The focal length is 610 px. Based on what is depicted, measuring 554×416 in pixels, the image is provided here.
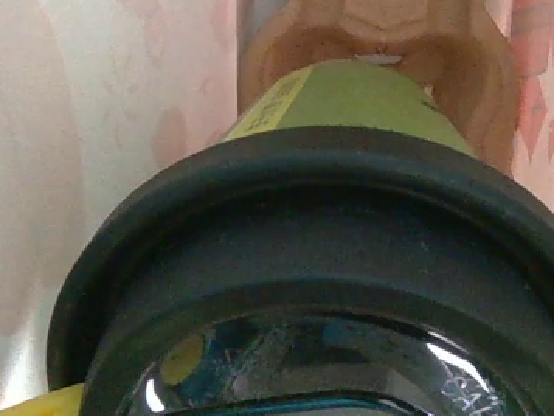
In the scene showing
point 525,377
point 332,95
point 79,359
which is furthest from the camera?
point 332,95

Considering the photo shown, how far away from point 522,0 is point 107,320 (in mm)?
197

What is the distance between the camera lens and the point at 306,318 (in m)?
0.069

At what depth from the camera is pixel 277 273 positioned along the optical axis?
6.6 cm

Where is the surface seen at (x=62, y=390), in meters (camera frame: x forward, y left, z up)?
(0.091, 0.031, -0.027)

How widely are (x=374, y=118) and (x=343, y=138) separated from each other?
0.103 feet

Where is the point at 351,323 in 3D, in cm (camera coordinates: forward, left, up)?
(6.8, -0.9, -1.3)

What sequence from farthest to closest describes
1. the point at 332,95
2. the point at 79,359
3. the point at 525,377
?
the point at 332,95 > the point at 79,359 > the point at 525,377

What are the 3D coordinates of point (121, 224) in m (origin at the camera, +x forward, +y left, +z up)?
(0.078, 0.020, -0.002)

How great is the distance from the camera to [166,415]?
0.076m

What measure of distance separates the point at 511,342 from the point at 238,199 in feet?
0.119

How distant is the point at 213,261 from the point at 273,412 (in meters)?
0.020

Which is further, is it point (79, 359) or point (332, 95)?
point (332, 95)

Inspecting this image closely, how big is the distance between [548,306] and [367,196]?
0.030 m

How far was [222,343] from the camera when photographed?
7.2cm

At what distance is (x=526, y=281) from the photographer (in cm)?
7.9

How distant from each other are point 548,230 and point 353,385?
32 mm

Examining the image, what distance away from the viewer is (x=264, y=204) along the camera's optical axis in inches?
2.97

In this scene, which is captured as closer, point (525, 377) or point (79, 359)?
point (525, 377)

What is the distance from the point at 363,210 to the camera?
0.073 metres

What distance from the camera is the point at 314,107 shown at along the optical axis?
109 mm

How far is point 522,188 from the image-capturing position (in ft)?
0.259
